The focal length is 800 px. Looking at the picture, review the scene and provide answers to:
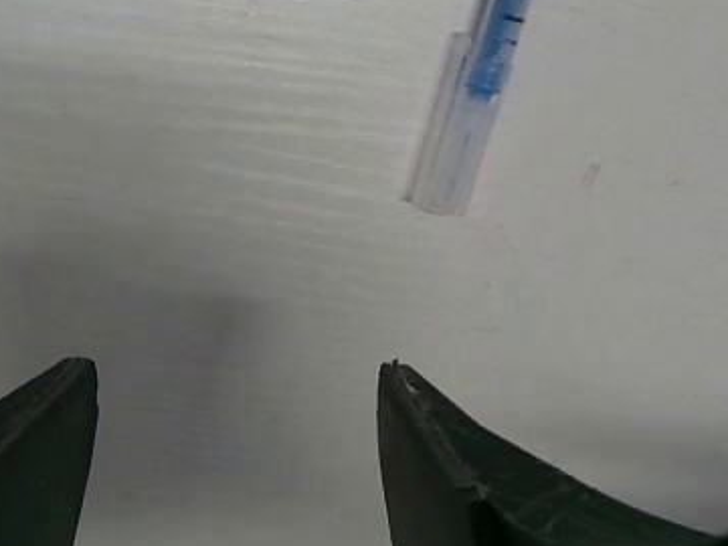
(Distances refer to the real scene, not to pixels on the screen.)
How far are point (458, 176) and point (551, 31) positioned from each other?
0.042 meters

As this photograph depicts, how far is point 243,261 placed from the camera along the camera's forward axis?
207mm

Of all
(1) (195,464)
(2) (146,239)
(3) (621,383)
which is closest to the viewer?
(2) (146,239)

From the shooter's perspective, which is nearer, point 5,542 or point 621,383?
point 5,542

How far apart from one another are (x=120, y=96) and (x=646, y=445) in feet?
0.629

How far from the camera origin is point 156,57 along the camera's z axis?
0.603 feet

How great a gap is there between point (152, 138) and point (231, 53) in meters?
0.028

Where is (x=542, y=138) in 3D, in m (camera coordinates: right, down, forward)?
(0.046, -0.035, 0.215)

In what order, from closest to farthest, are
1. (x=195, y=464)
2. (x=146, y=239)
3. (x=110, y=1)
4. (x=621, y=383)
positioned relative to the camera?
(x=110, y=1) → (x=146, y=239) → (x=195, y=464) → (x=621, y=383)

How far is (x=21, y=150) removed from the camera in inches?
7.21

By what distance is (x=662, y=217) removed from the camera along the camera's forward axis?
0.762 ft

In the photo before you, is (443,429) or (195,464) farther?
(195,464)

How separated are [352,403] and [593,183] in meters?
0.090

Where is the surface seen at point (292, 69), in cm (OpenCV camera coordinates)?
(-1.8, -4.9, 19.3)

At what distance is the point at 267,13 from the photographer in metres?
0.186

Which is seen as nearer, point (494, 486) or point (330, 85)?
point (494, 486)

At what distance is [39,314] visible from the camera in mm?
199

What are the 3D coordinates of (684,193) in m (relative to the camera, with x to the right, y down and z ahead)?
(0.087, -0.022, 0.231)

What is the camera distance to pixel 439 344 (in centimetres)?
23.1

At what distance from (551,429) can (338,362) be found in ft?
0.239

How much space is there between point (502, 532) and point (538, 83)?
0.158 metres

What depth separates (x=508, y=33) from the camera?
19.5cm

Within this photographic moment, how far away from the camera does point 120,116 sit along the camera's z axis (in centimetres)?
18.6
